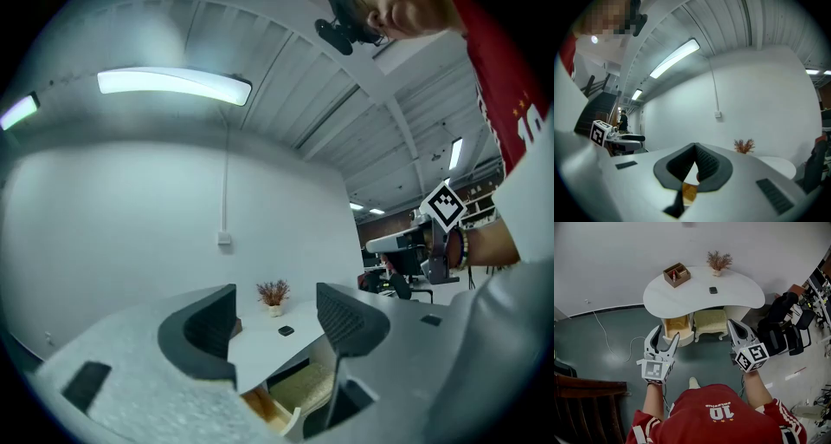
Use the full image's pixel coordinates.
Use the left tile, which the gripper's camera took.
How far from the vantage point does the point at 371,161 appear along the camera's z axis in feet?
6.79

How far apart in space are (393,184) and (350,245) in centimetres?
295.0

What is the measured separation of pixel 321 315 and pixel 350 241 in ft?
6.42

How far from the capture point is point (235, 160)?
3.864 ft

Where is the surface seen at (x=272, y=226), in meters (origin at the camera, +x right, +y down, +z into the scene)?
(-0.026, 0.062, 1.159)

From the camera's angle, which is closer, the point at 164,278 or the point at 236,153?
the point at 164,278

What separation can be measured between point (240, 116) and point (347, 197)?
78.00 inches

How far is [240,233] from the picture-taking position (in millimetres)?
1001

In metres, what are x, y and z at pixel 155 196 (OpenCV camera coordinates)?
(-0.885, -0.166, 0.747)

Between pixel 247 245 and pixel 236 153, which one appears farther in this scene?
pixel 236 153

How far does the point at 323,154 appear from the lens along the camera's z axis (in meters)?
1.93

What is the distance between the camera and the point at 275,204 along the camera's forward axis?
1.25 metres

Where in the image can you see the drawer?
(270,409)

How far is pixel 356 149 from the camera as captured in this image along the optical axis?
1801 mm

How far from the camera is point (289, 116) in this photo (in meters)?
1.24

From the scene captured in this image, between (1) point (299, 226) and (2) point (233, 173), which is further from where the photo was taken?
(1) point (299, 226)

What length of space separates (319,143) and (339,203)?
0.89 meters

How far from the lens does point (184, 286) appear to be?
69.6 cm
